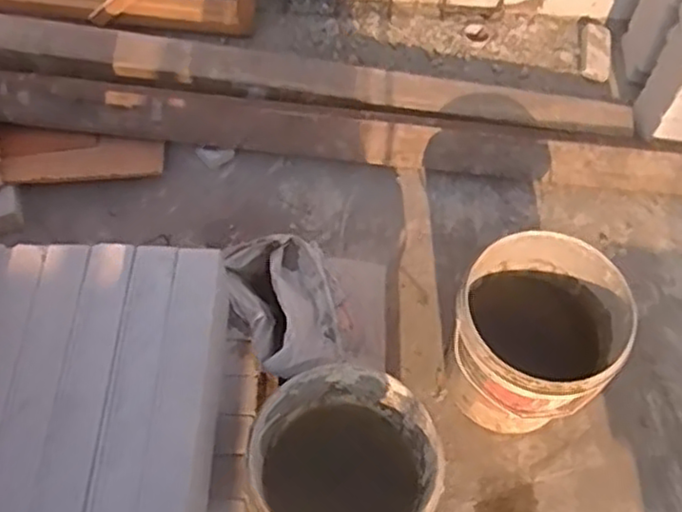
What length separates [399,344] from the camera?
156.0 centimetres

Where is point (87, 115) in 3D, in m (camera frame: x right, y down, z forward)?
(-0.611, -0.338, 1.701)

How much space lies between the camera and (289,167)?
1.785m

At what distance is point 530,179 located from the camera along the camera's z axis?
1772mm

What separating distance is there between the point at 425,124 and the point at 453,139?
0.256 feet

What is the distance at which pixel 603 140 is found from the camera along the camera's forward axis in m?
1.763

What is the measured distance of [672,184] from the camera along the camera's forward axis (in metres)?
1.736

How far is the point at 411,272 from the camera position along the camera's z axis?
1691mm

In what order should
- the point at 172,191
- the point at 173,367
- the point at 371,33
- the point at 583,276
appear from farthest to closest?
the point at 371,33 > the point at 172,191 > the point at 583,276 > the point at 173,367

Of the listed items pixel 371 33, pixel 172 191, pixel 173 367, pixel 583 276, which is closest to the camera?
pixel 173 367

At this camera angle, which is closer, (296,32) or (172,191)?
(172,191)

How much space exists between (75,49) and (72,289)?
92.3 cm

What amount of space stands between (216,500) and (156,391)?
0.757 ft

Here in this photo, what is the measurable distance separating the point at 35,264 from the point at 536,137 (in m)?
1.174

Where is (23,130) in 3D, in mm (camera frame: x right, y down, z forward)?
(-762, -300, 1696)

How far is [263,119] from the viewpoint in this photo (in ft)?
5.772

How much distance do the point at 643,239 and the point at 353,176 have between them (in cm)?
72.7

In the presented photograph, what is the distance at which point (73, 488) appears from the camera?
1.031 m

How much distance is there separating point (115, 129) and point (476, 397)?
1058mm

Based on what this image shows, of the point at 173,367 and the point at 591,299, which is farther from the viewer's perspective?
the point at 591,299

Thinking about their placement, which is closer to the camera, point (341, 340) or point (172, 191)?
point (341, 340)

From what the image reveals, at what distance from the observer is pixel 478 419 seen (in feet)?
4.723

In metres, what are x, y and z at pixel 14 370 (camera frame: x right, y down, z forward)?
(-0.511, 0.180, 1.108)
